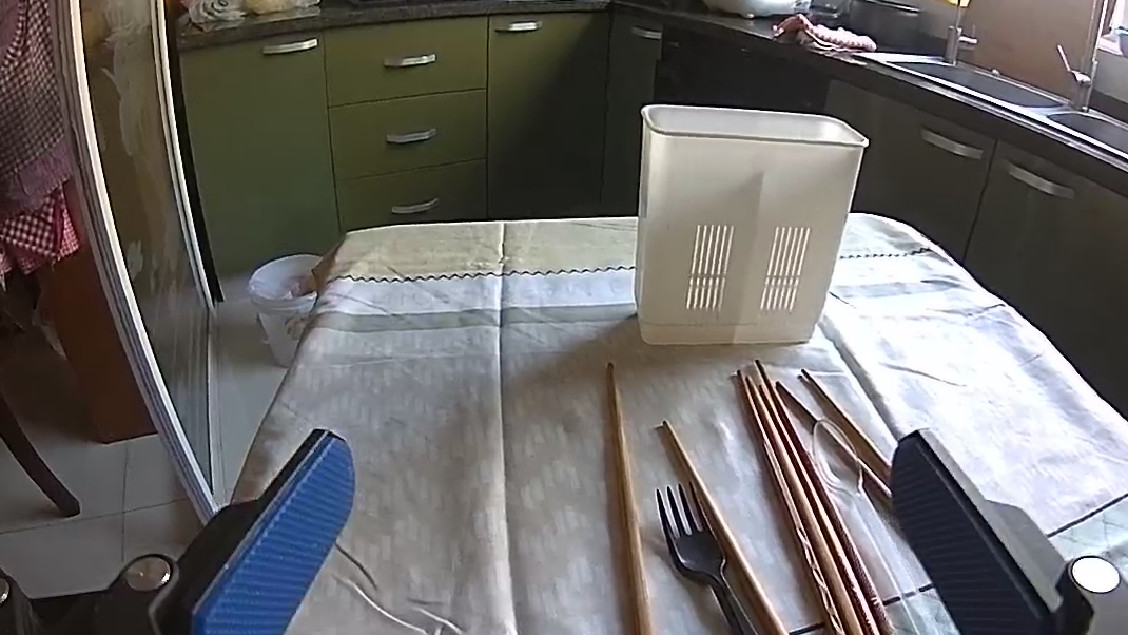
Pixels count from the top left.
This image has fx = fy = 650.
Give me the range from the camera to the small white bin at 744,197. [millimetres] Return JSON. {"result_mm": 402}
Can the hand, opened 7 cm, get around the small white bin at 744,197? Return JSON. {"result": false}
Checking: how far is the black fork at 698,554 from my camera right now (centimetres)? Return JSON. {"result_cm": 29.3}
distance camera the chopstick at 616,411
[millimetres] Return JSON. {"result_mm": 388}
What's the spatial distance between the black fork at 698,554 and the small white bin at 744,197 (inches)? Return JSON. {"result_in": 8.5}
